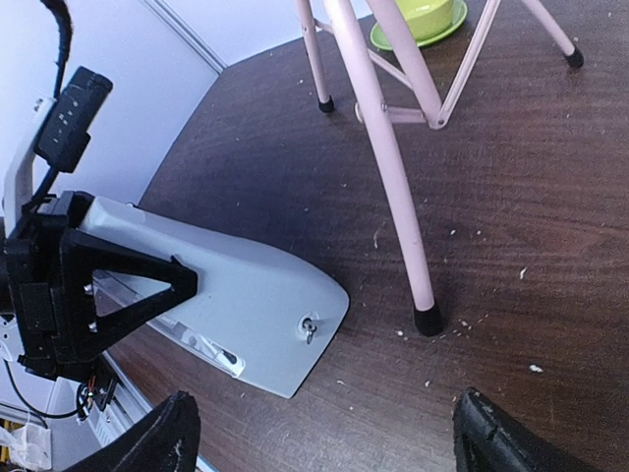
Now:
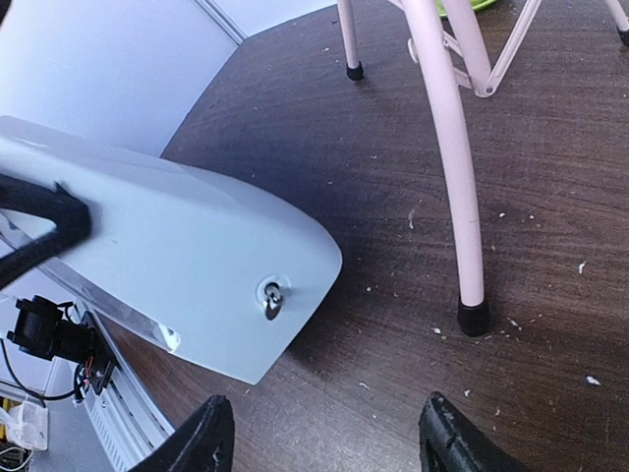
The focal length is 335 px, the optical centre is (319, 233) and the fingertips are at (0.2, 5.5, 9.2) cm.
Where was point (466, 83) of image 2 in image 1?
[419, 118]
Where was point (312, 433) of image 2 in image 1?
[299, 426]
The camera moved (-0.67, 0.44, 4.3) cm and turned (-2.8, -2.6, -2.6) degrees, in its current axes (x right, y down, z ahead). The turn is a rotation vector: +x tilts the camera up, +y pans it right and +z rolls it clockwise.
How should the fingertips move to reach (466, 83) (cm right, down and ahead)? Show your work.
In image 1: (419, 118)
Lens distortion: too large to triangulate
Depth ≈ 21.1 cm
Right of the camera ≈ 10.8 cm
Down from the camera ≈ -11.0 cm
From the fingertips = (right, down, depth) - fingertips = (10.8, -11.0, 21.1) - (0.2, 5.5, 9.2) = (10.6, -16.5, 11.9) cm
Between the fingers? no
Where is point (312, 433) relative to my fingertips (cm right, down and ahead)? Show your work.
In image 1: (299, 426)
Lens distortion: significant, but it mostly cancels in the depth
With the camera's turn undone = (299, 426) rotated by (2.8, 2.6, 2.6) degrees = (306, 404)
Shift in y = 404 - 433 = -29 px
Pixels from centre = 404 - 233 = 171 px
Depth = (focal length * move down - pixels from centre * move ahead) / shift = (335 * 0.44 - 171 * 4.3) / (-29) = (147.4 - 735.3) / (-29) = -587.9 / (-29) = 20.3 cm
Right of the camera ≈ -0.5 cm
Down from the camera ≈ 13.8 cm
From the fingertips = (right, down, depth) - fingertips = (-0.5, 13.8, 20.3) - (0.2, 5.5, 9.2) = (-0.7, 8.3, 11.1) cm
Between the fingers? no
